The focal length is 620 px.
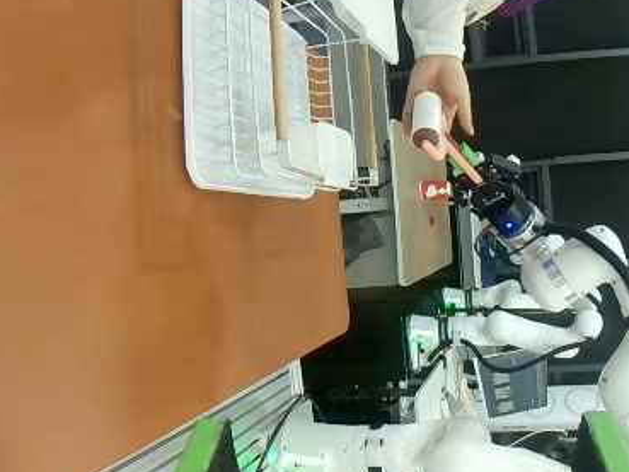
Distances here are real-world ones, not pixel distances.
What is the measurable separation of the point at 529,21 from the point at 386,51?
273.4 cm

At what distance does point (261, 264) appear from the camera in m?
0.95

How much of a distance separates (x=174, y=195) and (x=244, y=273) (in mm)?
199

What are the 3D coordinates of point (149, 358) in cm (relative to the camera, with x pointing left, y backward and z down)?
(18.4, -65.5, 13.2)

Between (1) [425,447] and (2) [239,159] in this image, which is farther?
(1) [425,447]

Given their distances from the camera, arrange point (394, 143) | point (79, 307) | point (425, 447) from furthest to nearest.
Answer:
point (394, 143)
point (425, 447)
point (79, 307)

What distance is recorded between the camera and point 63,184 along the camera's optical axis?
21.65 inches

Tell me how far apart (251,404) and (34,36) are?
0.70 m

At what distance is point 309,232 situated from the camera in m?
1.16

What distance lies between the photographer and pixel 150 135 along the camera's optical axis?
0.69 metres

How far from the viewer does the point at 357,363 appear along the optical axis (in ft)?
7.04

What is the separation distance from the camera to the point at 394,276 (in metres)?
2.31

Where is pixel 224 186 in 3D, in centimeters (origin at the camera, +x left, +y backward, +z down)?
(12.3, -83.1, -6.7)

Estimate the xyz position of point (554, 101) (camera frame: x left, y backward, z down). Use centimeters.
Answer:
(-165.3, -401.2, -95.6)

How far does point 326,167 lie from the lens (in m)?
0.83

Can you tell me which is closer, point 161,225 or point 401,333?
point 161,225

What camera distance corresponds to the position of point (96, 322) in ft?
1.89

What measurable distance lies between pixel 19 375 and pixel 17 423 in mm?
40

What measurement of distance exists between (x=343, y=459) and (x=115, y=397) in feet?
1.98

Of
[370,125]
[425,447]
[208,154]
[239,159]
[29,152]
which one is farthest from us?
[370,125]

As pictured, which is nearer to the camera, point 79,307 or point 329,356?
point 79,307

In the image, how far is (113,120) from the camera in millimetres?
627

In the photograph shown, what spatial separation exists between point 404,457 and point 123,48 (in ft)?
2.69
